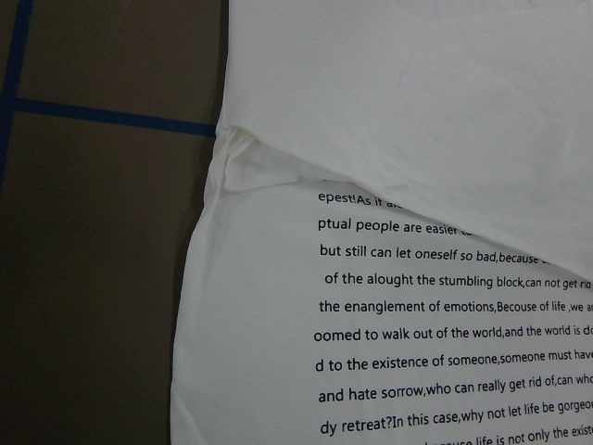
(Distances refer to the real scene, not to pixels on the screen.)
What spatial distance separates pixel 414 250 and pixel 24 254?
0.987 ft

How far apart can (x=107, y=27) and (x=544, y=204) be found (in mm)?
427

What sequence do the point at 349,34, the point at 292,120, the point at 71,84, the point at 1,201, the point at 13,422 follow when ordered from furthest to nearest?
the point at 349,34 > the point at 292,120 > the point at 71,84 > the point at 1,201 > the point at 13,422

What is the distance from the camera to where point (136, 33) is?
0.341 m

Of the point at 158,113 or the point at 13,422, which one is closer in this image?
the point at 13,422

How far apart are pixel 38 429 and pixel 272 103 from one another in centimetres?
29.0

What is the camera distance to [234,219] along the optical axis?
1.108 ft

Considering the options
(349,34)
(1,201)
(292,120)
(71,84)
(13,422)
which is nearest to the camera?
(13,422)

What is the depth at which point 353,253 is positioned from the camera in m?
0.362

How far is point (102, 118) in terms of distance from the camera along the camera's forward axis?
32.2 centimetres

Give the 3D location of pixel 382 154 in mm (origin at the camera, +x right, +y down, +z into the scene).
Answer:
(76, -63, 386)

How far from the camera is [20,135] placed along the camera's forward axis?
0.303 m

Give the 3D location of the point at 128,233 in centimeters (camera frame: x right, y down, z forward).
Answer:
(-12.3, 0.6, 31.3)

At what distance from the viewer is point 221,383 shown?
31.2 cm

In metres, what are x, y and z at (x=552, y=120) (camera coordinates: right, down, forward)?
(0.271, -0.110, 0.456)

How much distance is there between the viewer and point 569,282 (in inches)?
16.62

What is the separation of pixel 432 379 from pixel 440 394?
0.046 feet

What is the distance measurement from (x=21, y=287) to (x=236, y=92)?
21.4cm

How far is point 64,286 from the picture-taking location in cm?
29.5

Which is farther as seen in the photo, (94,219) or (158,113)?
(158,113)

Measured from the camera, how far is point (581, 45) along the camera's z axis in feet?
1.614

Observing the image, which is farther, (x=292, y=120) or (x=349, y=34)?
(x=349, y=34)

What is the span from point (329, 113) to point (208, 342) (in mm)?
216
